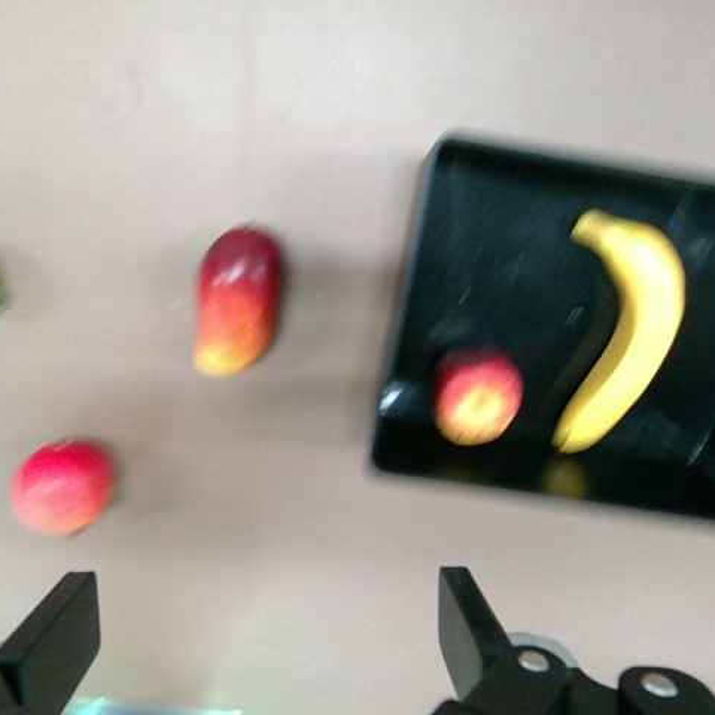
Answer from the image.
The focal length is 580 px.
the banana seen at (639, 256) horizontal offset from tool tip ... right 10.0 inches
L/R of the apple seen at (477, 402) w.r.t. gripper ... right
the fruit seen at (239, 276) side-to-side offset ... left 1.6 inches
